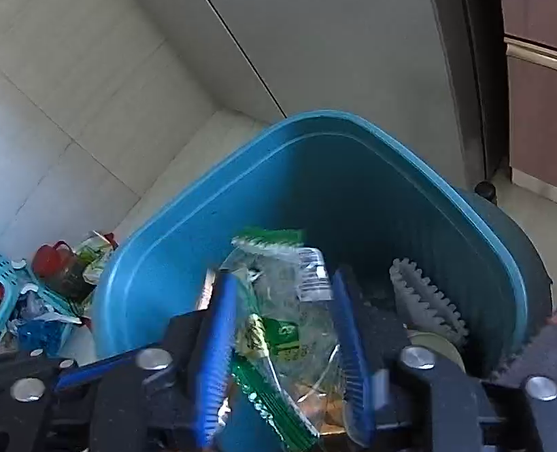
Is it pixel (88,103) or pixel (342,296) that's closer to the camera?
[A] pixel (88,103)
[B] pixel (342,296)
B
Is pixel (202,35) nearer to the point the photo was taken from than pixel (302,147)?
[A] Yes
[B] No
B
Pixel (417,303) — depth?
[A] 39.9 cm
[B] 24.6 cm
B
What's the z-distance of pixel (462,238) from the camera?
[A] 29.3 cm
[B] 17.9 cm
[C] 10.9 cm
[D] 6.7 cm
B
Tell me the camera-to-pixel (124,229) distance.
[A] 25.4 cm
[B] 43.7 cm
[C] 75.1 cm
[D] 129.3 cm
D
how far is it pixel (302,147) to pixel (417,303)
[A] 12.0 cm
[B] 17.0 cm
A
